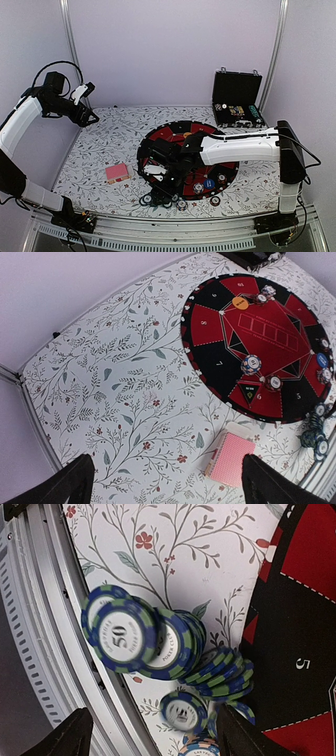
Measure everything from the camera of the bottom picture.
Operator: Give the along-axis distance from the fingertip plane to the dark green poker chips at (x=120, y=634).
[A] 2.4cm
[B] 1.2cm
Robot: A
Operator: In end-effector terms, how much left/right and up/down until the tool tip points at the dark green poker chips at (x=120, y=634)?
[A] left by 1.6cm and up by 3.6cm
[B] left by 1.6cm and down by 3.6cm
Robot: A
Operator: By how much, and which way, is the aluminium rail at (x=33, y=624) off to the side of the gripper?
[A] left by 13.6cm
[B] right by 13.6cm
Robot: A
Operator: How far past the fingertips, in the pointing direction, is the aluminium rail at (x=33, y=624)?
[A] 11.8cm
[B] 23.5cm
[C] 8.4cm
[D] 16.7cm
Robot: A
